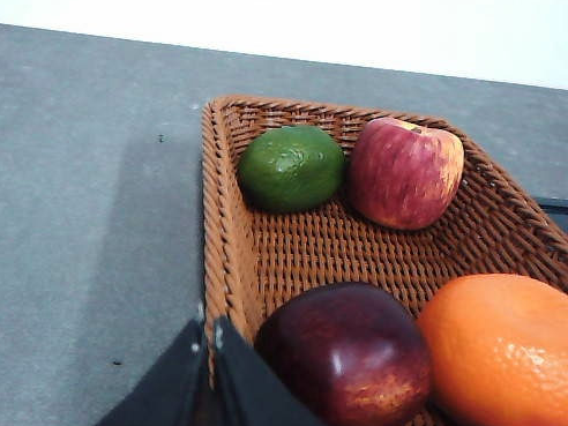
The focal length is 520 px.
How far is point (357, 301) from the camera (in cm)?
20.6
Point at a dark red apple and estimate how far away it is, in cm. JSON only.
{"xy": [343, 345], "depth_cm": 19.1}
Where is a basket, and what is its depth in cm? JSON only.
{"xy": [263, 259], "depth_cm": 31.8}
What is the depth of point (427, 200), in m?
0.33
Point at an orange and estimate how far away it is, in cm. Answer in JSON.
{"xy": [494, 328], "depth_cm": 20.9}
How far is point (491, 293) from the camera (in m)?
0.22
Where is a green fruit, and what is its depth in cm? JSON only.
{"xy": [289, 172], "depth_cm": 33.3}
